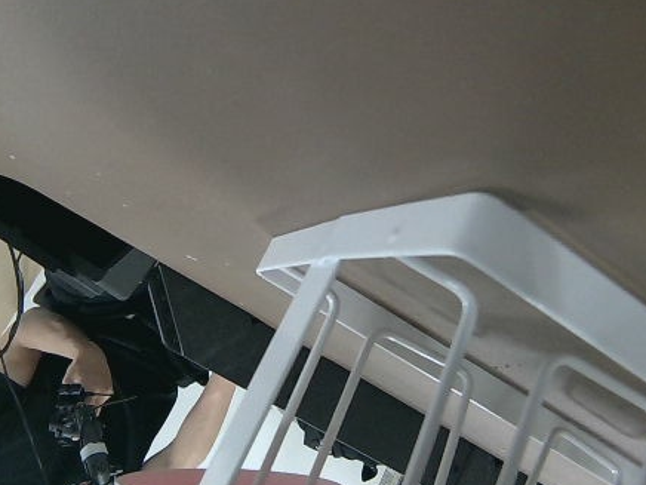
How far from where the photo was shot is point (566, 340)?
19.4 centimetres

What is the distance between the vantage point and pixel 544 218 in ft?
0.449

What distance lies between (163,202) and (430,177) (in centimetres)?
16.5

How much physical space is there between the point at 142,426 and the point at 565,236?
5.049 feet

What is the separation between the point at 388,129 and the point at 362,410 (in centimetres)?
41.0

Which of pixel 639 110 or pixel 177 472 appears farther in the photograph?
pixel 177 472

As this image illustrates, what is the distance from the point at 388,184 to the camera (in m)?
0.157

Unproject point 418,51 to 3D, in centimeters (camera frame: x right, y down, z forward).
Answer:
(1.5, -2.9, 10.6)

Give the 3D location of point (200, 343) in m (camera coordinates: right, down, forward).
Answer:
(-0.083, 0.069, 0.467)

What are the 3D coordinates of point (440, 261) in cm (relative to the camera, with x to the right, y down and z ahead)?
(2.8, 0.5, 16.6)

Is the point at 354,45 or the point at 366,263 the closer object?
the point at 354,45

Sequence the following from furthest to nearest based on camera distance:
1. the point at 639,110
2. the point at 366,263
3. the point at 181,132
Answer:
the point at 366,263
the point at 181,132
the point at 639,110

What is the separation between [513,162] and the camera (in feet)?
0.403

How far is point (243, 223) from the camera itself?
252 millimetres

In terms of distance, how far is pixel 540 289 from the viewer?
137 mm

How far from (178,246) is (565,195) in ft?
0.873

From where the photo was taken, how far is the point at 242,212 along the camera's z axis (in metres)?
0.239

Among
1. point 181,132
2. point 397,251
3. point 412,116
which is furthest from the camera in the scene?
point 181,132

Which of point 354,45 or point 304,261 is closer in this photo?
point 354,45

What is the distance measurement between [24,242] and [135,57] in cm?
34.3

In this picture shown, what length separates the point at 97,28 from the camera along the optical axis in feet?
0.505

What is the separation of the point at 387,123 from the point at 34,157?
0.245 metres

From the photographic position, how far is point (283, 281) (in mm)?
246
